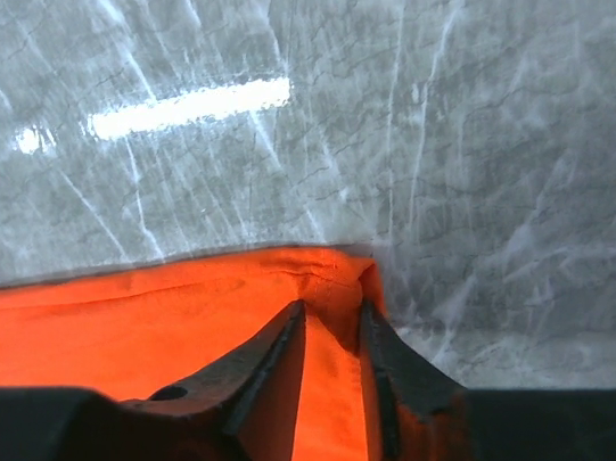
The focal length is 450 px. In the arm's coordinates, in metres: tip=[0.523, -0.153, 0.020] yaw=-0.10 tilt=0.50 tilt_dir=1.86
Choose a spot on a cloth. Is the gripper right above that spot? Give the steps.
Cloth: at (122, 335)
Where the gripper would land: (332, 309)
Gap right in the image ≈ -0.087 m
Gap up in the image ≈ -0.024 m
Image right, in the arm's axes = (cos(yaw), sin(yaw)) = (cos(-0.10), sin(-0.10)) = (0.995, -0.100)
Image up, in the arm's axes = (-sin(yaw), cos(yaw)) = (0.100, 0.995)
Move = gap right · image right + gap up · image up = -0.087 · (0.995, -0.100) + (-0.024) · (0.100, 0.995) = (-0.089, -0.015) m
Goal = tip + move = (0.523, -0.153) + (-0.089, -0.015) = (0.434, -0.168) m
Length of the move = √((-0.089)² + (-0.015)²) = 0.090 m
Lined up (within 0.02 m)? 0.090 ≥ 0.02, so no
